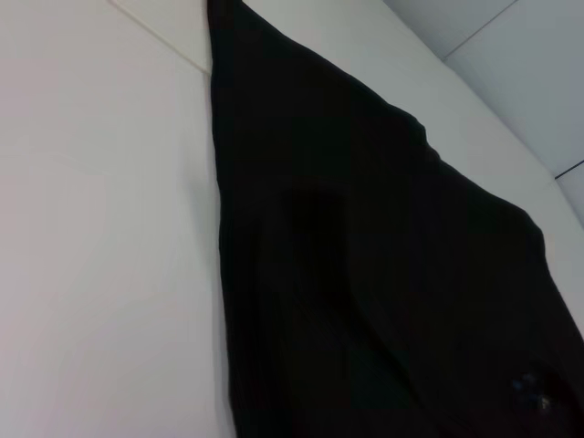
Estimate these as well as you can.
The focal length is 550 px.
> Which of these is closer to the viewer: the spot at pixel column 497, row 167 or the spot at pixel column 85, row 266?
The spot at pixel column 85, row 266
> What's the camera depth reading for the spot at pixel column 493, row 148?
84.5 centimetres
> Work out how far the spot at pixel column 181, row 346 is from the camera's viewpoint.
20.8 centimetres
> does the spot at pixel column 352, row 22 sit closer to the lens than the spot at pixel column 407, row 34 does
Yes
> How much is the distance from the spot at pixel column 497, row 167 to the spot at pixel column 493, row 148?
6.0 centimetres
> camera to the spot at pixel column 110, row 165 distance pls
23.4 centimetres
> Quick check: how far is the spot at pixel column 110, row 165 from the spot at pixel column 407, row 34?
72.4 centimetres
